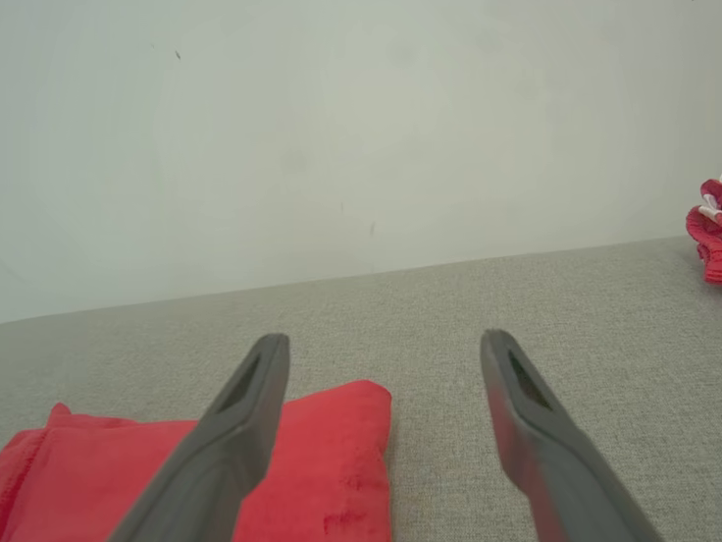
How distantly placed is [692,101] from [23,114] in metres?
0.822

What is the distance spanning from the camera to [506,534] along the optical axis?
0.612ft

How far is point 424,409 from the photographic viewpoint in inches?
10.43

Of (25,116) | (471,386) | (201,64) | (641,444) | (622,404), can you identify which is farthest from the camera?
(25,116)

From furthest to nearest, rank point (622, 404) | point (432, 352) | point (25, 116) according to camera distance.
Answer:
point (25, 116), point (432, 352), point (622, 404)

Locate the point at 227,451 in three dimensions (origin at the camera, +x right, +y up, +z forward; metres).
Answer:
(-0.022, -0.030, 0.078)

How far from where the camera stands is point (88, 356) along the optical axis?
42.2 centimetres

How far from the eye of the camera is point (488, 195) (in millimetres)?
599

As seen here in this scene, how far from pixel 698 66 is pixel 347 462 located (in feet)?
1.869

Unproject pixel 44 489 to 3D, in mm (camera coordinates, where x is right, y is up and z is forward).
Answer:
(-155, -107, 231)

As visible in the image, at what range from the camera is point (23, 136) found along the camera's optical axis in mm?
692

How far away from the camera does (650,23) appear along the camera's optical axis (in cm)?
50.6

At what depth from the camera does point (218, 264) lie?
706 millimetres

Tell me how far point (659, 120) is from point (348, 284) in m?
0.400

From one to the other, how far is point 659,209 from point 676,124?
97 mm

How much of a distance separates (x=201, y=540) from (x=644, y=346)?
0.289 m

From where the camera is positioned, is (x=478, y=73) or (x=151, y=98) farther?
(x=151, y=98)

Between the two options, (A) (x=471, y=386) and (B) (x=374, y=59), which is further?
(B) (x=374, y=59)

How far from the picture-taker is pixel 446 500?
20.8cm

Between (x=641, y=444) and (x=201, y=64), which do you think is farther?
(x=201, y=64)

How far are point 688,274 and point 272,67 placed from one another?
49.1 cm

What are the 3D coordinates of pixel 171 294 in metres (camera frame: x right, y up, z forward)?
(-0.281, -0.036, 0.739)

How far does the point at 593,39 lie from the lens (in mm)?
522
